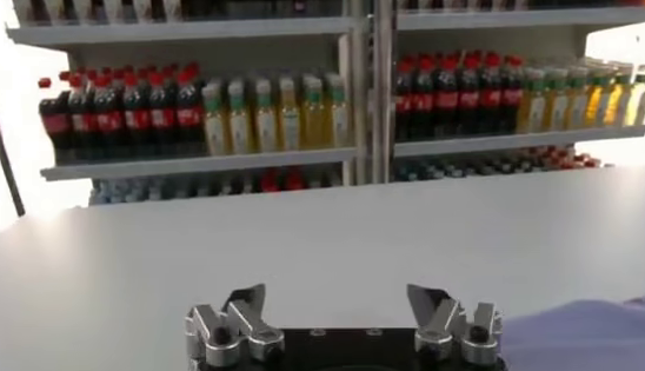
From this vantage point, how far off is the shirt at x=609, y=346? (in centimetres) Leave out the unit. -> 29.8
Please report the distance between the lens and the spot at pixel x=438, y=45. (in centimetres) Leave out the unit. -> 146.6
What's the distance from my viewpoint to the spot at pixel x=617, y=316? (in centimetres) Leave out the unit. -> 32.5
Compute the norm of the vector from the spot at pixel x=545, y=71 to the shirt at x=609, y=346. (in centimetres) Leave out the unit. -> 117.5
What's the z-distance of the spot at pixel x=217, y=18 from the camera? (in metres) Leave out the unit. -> 1.061
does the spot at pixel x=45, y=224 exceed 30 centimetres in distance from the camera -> yes
